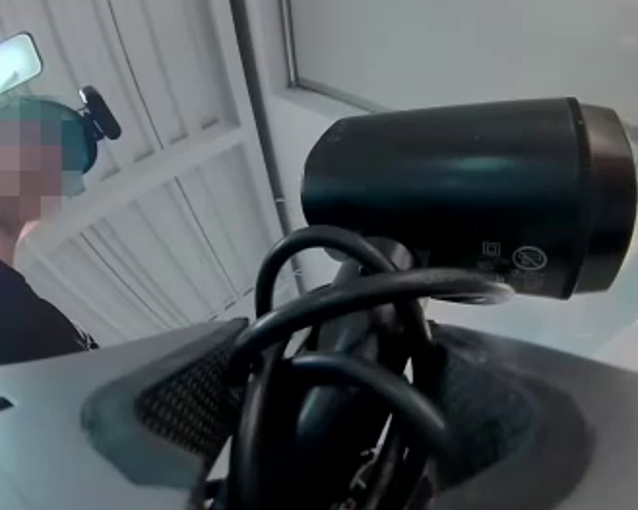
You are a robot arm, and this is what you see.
* **dryer position in the image:** column 462, row 191
* **more remote of the spot at pixel column 243, row 303 and the spot at pixel column 225, row 247:** the spot at pixel column 243, row 303
